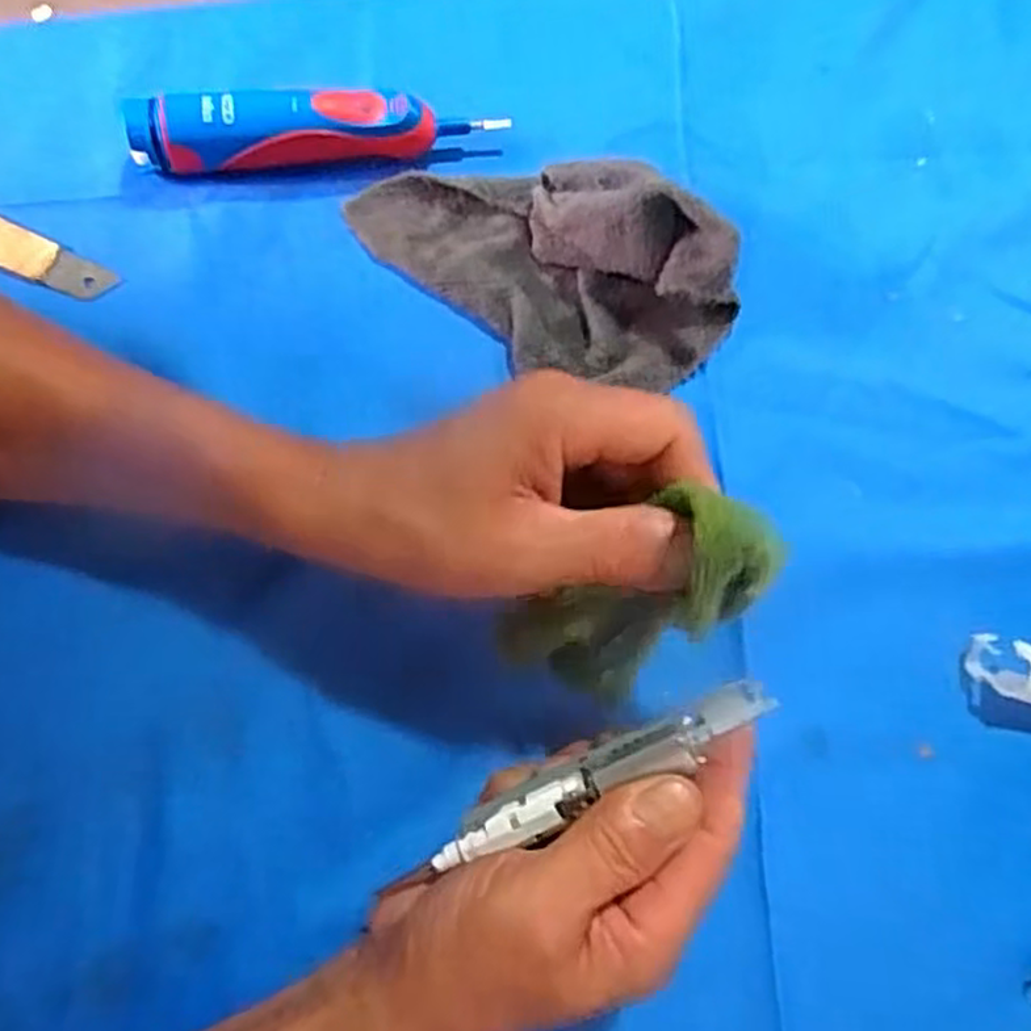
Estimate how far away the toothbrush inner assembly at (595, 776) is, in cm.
29.0
